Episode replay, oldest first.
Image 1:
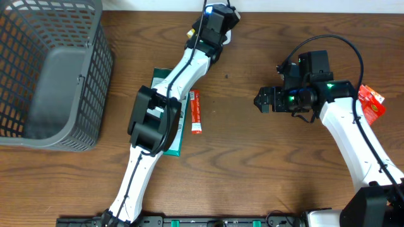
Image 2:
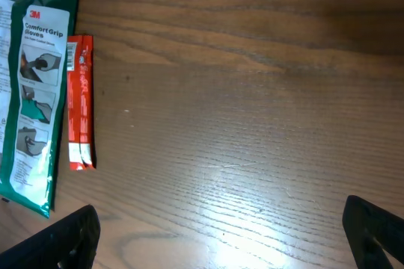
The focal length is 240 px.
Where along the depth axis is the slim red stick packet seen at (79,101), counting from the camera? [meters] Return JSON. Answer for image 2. {"estimate_m": 0.277}
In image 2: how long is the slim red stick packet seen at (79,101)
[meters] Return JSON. {"estimate_m": 0.156}
